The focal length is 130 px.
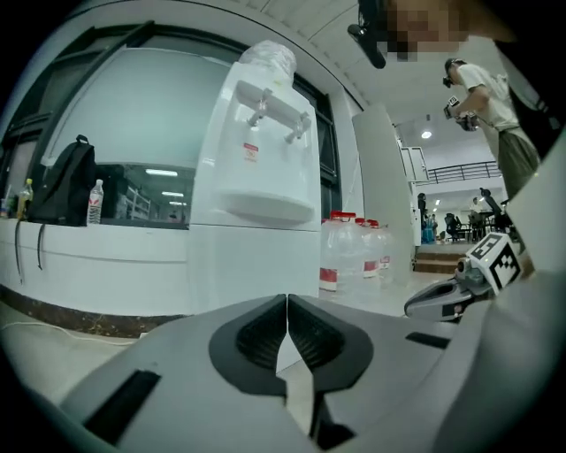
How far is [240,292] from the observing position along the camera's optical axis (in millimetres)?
216

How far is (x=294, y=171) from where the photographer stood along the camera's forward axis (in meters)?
0.334

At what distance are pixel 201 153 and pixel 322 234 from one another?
0.546m

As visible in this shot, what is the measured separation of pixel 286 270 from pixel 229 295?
0.124 metres

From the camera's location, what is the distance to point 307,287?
1.027ft

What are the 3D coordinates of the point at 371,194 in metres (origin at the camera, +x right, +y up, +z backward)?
(0.826, 0.319, -1.119)

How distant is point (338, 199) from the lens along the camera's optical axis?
4.631ft

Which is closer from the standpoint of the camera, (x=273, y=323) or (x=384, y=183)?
(x=273, y=323)

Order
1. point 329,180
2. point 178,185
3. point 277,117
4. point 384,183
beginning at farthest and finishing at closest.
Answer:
point 329,180 → point 384,183 → point 178,185 → point 277,117

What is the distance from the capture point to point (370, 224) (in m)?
0.789

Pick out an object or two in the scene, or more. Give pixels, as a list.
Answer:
- backpack [63, 181]

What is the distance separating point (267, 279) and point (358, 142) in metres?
1.640

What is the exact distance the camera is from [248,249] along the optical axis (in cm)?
22.8

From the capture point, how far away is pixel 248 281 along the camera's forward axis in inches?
8.87

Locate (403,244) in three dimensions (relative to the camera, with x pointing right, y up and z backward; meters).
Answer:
(0.977, -0.139, -0.881)

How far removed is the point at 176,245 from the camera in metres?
0.367

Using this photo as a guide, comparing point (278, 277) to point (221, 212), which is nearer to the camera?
point (221, 212)

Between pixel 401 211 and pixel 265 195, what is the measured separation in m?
1.228
